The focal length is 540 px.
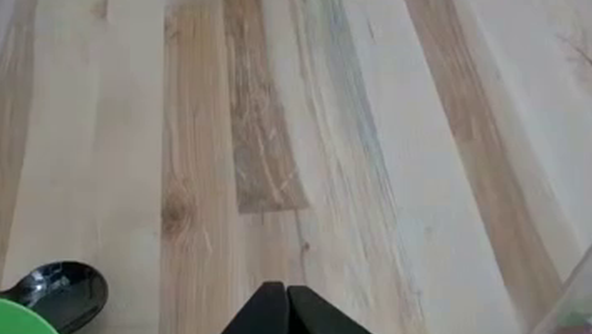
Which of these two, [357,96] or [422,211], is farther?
[357,96]

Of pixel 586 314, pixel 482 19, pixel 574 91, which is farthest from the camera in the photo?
pixel 482 19

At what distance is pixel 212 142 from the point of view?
0.336m

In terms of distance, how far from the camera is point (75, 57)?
0.382 m

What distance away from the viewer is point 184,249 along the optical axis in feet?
0.954

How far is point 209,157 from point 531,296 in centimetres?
19.1

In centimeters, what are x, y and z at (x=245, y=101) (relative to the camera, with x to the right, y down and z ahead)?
(-3.4, -4.2, 35.7)

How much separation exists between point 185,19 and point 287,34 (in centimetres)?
7.7

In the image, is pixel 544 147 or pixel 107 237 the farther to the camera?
pixel 544 147

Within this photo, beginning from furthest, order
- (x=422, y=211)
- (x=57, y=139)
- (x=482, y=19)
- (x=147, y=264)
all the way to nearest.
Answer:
(x=482, y=19) > (x=57, y=139) > (x=422, y=211) > (x=147, y=264)

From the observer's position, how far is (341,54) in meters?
0.383

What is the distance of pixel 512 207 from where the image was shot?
0.311m

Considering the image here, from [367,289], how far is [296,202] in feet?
0.211

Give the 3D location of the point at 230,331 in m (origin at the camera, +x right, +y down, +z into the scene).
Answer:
(-0.010, 0.025, 0.079)

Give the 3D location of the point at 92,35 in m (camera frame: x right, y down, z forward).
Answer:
(-0.151, -0.097, 0.395)

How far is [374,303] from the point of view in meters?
0.275

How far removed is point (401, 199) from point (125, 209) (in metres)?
0.157

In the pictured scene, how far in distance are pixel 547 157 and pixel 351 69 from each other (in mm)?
132

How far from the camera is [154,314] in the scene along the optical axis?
26.8cm

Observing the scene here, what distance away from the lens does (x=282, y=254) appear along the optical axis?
0.291 m

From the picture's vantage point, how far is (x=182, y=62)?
37.9 cm

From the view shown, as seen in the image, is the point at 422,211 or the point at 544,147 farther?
the point at 544,147

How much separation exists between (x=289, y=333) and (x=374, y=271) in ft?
0.693
